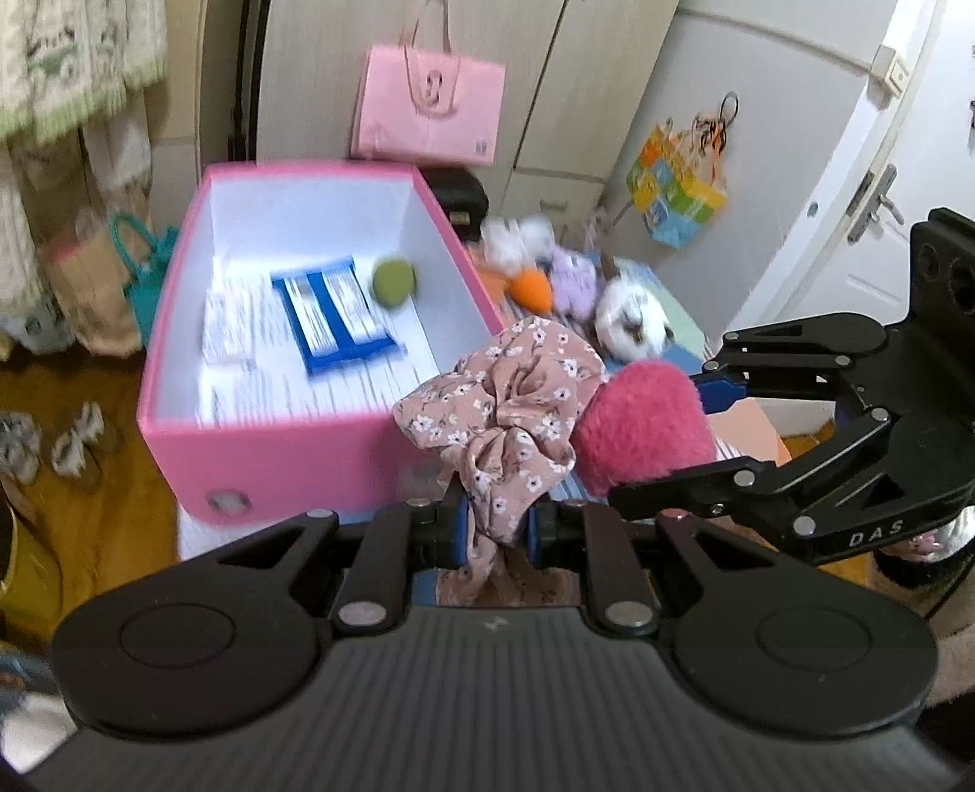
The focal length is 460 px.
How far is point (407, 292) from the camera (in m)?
0.41
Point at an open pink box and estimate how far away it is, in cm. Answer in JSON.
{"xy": [292, 452], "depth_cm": 19.7}
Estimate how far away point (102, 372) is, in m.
0.94
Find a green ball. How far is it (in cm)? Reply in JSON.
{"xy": [393, 281], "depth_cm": 40.3}
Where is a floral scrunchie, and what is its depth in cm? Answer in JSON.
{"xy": [506, 408], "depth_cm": 15.6}
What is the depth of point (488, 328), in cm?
29.0
